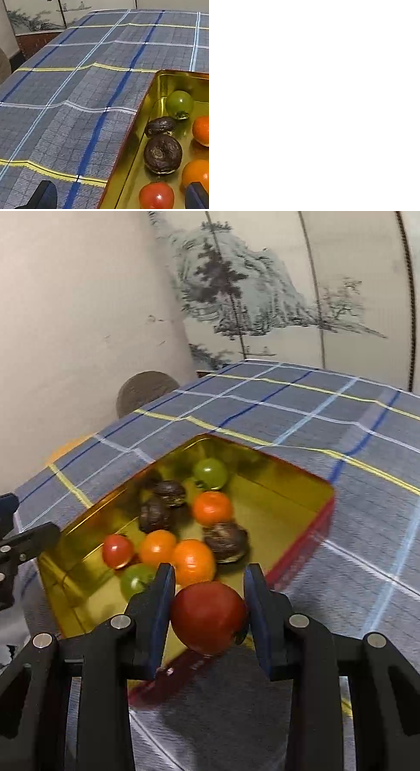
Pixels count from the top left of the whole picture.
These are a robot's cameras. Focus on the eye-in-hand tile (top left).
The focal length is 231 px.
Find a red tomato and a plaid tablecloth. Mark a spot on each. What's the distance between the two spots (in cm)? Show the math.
Red tomato: pixel (156, 200), depth: about 18.7 cm
Plaid tablecloth: pixel (58, 110), depth: about 31.4 cm
Gap in the image plane: about 14.3 cm
Depth gap = 31.4 - 18.7 = 12.7 cm
Distance = sqrt(gap in the image plane^2 + depth gap^2) = sqrt(14.3^2 + 12.7^2) = 19.1 cm
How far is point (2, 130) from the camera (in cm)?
32.0
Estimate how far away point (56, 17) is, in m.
1.36
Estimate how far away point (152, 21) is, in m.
0.55
